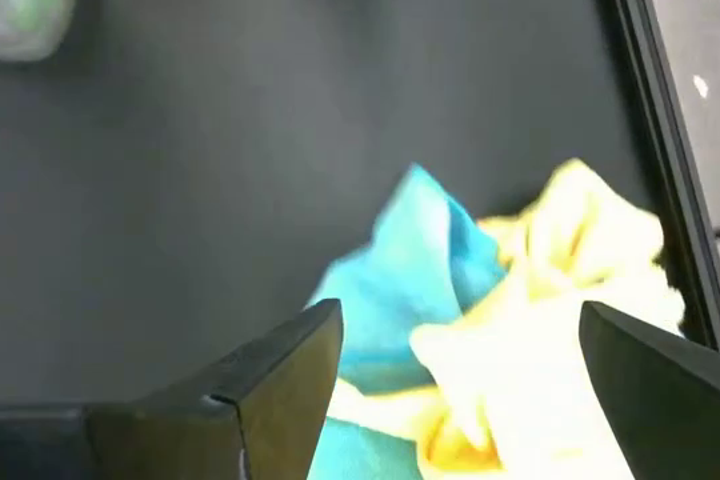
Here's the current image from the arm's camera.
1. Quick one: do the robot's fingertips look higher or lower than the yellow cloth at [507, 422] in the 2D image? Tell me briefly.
In the 2D image, the robot's fingertips appear higher than the yellow cloth at [507, 422].
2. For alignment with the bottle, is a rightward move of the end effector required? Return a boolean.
false
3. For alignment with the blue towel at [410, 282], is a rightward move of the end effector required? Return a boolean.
false
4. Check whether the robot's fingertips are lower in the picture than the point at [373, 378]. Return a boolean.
False.
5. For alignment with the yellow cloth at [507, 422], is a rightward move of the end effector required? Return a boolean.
true
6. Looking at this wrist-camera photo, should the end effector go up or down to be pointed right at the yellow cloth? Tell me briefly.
Should be down.
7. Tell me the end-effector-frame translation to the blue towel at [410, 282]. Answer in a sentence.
Shift 1.9 cm to the left, 4.4 cm down and 11.1 cm forward.
